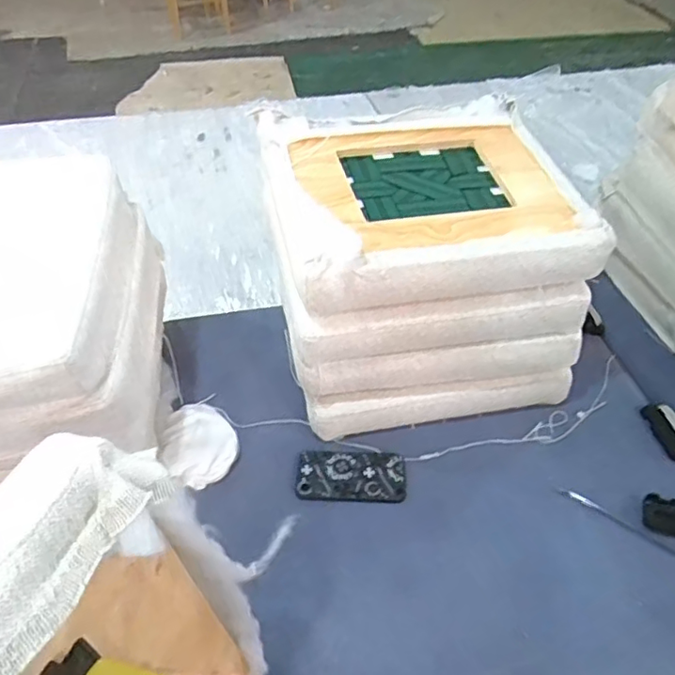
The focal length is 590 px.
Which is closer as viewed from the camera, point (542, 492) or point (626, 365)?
point (542, 492)

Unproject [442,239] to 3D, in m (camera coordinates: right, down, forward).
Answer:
(0.143, -0.134, 0.810)

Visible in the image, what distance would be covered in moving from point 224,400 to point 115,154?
1373 mm

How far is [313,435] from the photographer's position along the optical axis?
964 mm

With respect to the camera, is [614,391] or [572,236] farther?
[614,391]

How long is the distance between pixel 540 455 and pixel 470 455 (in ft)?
0.357

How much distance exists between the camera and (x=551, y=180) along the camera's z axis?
0.913 metres

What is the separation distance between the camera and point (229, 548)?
0.833 metres

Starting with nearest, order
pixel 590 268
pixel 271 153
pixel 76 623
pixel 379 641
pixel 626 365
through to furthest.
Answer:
1. pixel 76 623
2. pixel 379 641
3. pixel 590 268
4. pixel 271 153
5. pixel 626 365

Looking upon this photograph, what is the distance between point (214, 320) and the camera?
46.35 inches

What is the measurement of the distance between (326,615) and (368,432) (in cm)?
29.4

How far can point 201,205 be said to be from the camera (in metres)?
1.773

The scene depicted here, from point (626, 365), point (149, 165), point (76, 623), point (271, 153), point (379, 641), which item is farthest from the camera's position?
point (149, 165)

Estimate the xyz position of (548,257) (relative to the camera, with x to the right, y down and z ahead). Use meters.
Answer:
(0.287, -0.109, 0.806)

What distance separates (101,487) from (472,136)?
2.823 ft

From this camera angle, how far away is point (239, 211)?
5.670 feet

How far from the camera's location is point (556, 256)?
2.650ft

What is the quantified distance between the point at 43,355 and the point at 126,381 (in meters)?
0.123

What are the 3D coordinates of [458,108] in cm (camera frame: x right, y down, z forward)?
(21.8, -41.3, 107.0)

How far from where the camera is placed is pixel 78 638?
44.9cm

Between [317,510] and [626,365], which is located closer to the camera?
[317,510]

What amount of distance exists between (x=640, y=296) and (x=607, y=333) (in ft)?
0.334

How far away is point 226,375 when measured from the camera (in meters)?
1.069
